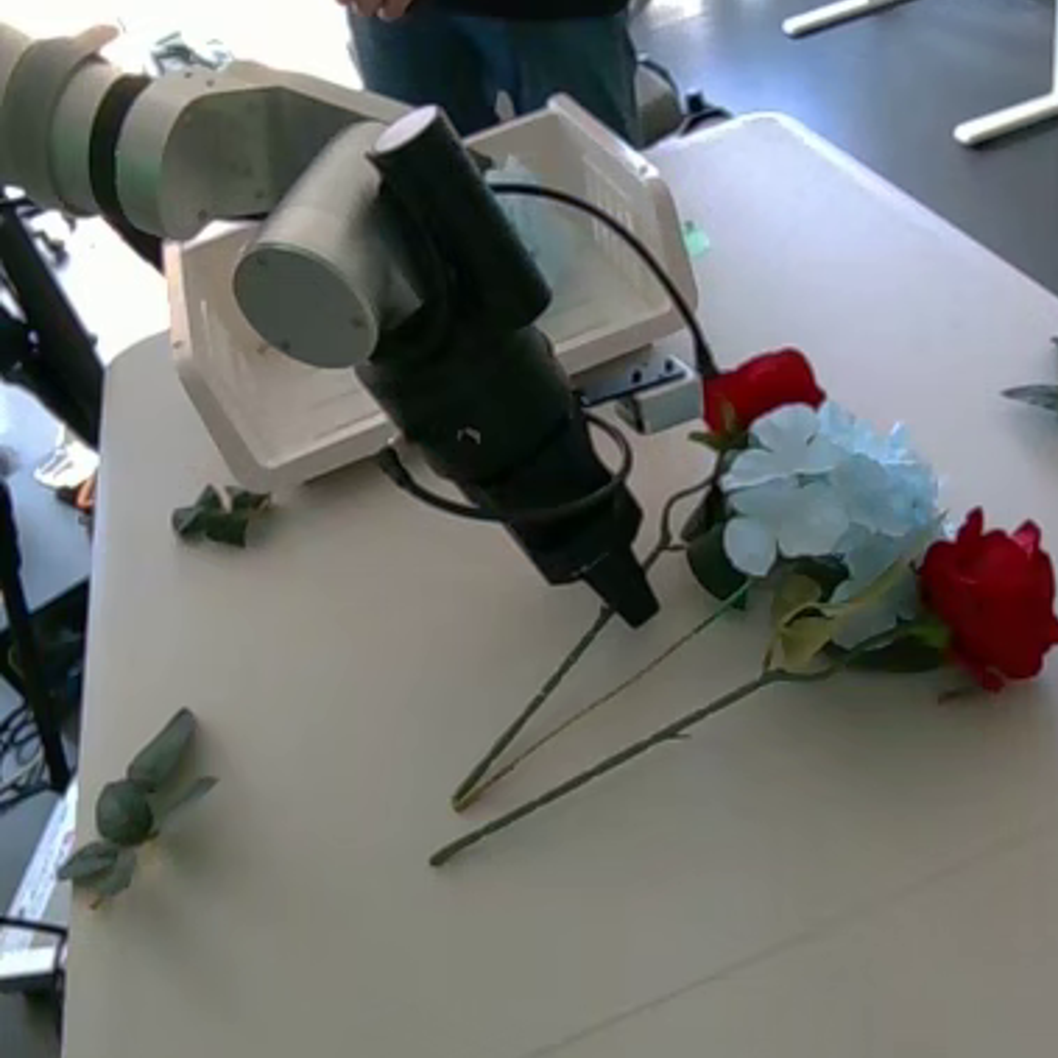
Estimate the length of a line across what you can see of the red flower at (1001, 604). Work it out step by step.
Actual size ≈ 7.9 cm
Edges: (963, 529), (1036, 674)
Size in the image = √((1036 - 963)² + (674 - 529)²) = 162 px
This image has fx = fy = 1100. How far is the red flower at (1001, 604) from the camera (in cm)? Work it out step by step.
Distance from the camera = focal length × actual size / size in the image = 1100 × 7.9 / 162 = 53.6 cm
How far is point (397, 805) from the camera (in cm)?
58.7
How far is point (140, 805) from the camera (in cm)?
61.5
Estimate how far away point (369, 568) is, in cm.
73.9
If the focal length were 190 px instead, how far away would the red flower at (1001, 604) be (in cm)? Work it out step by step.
Distance from the camera = focal length × actual size / size in the image = 190 × 7.9 / 162 = 9.3 cm
